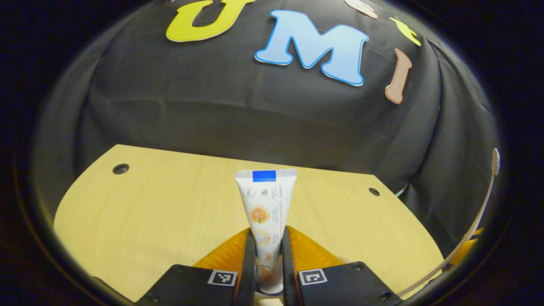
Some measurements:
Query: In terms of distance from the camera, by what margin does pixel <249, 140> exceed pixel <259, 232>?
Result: 45.0 centimeters.
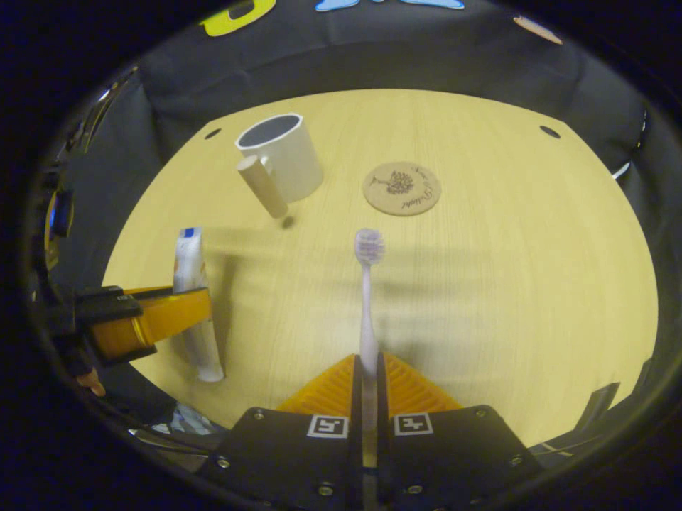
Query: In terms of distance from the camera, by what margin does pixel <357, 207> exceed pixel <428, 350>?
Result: 7.9 centimeters.
